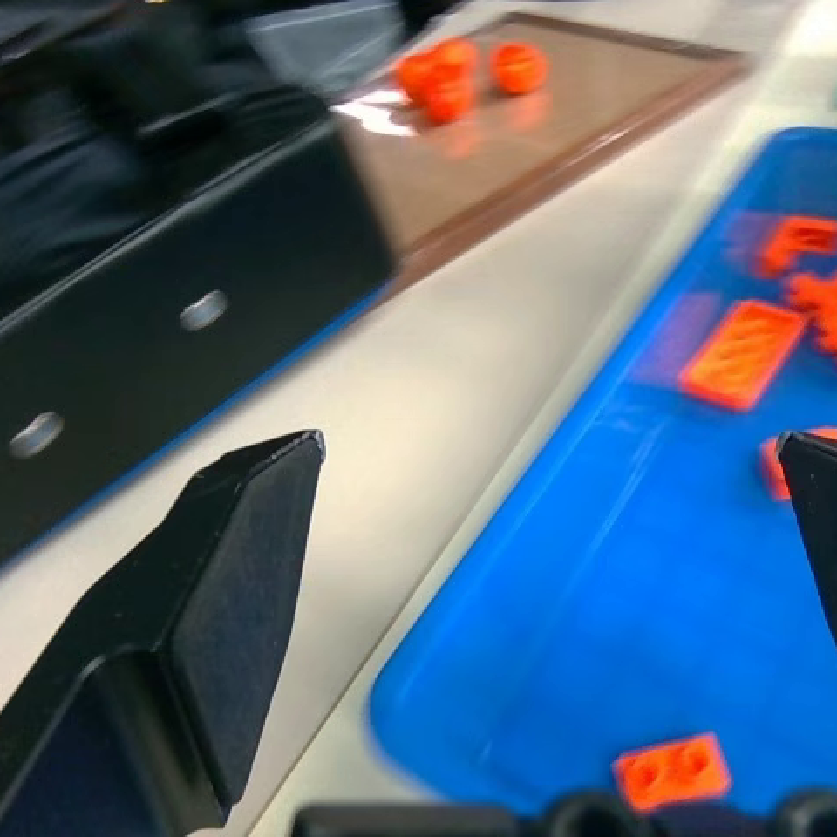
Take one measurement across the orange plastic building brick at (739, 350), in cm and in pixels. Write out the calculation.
Physical span ≈ 3.2 cm
Opposite edges: (713, 333), (773, 374)
Span in the image = √((773 - 713)² + (374 - 333)²) = 73 px
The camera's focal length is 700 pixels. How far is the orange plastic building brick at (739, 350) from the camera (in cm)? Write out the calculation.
Depth = focal length · physical span / span in the image = 700 · 3.2 / 73 = 30.7 cm
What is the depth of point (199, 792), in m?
0.07
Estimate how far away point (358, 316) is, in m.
0.39
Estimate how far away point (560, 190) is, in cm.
45.8
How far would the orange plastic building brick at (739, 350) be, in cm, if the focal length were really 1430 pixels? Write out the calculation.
Depth = focal length · physical span / span in the image = 1430 · 3.2 / 73 = 62.7 cm
